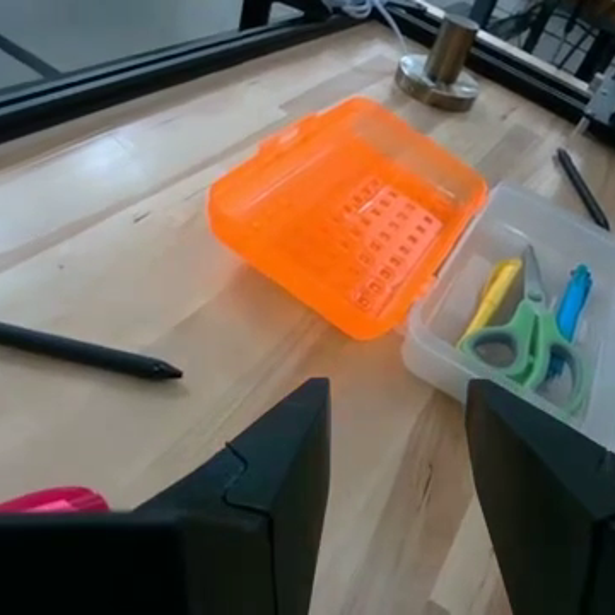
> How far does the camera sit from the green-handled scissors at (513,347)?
Roughly 13.1 inches.
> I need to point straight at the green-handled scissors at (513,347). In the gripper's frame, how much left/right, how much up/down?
3.3 inches right, 3.1 inches down.
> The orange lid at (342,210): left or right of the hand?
Left.
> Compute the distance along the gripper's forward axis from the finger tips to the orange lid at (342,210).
Roughly 12.0 inches.
